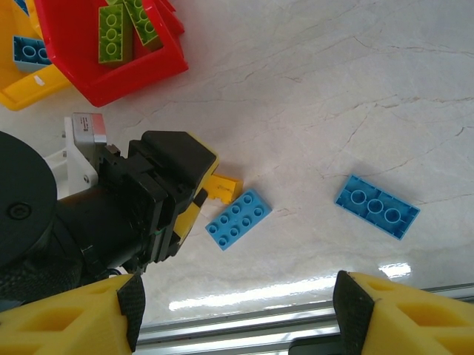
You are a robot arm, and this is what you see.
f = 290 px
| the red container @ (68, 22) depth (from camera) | 310 millimeters |
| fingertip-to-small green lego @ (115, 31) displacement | Left: 135 millimeters, up: 78 millimeters, forward: 295 millimeters |
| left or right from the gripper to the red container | Left |
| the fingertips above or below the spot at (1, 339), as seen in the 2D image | Above |
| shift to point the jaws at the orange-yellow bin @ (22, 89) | Left: 252 millimeters, up: 17 millimeters |
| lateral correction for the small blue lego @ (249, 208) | Right |
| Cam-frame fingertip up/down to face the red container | Up |
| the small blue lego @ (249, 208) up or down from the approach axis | Down |
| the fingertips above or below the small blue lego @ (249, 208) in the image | Below |
